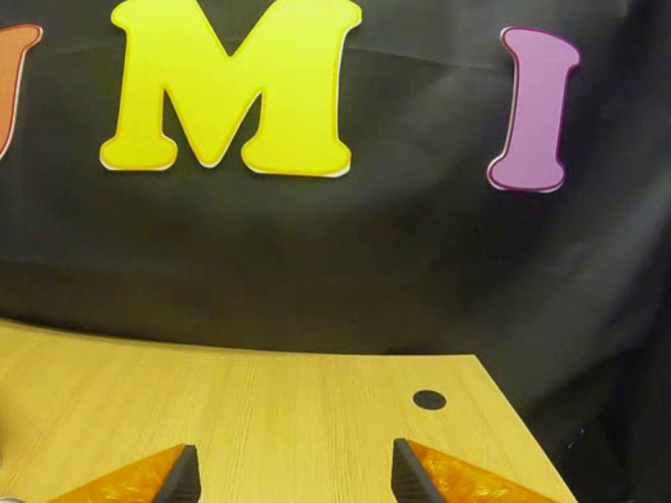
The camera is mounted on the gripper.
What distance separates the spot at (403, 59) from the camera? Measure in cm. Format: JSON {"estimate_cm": 53.5}
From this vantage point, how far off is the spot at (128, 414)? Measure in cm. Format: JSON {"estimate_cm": 47.9}
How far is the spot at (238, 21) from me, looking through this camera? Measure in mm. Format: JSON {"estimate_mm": 492}
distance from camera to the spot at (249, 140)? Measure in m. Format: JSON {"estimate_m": 0.547}
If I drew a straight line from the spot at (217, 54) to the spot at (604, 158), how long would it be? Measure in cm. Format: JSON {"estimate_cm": 66.6}
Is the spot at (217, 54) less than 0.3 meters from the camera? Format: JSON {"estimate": false}
